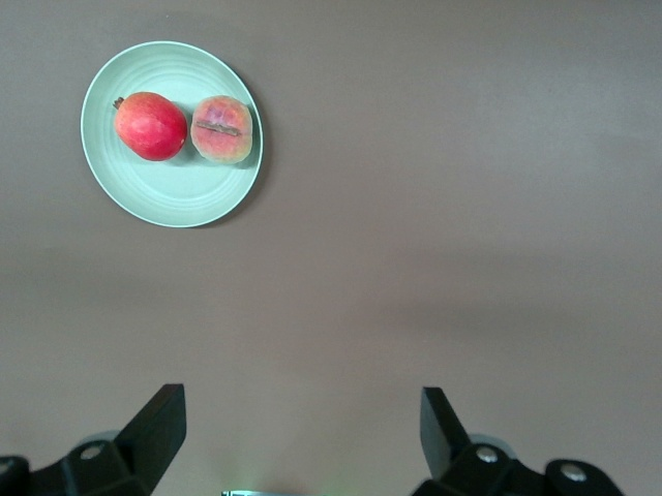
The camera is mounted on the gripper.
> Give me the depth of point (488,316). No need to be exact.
Estimated at 59 cm.
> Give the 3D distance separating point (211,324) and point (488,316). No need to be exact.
The distance is about 41 cm.
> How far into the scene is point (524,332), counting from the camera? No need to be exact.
Looks like 60 cm.
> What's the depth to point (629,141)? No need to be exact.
Estimated at 53 cm.
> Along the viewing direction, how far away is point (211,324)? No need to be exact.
The camera is 59 cm from point (211,324).
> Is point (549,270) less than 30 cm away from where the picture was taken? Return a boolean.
False
